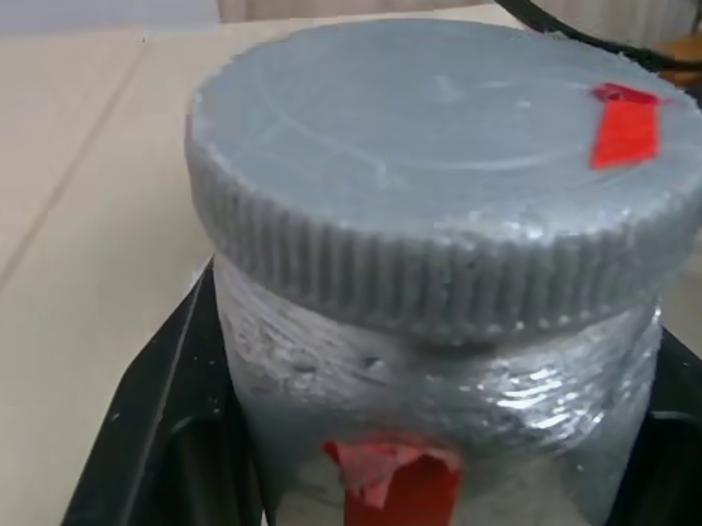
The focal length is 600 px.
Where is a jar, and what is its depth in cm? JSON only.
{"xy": [433, 272], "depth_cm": 4.9}
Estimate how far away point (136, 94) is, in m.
0.52
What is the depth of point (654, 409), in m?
0.06
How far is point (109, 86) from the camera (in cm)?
53.1
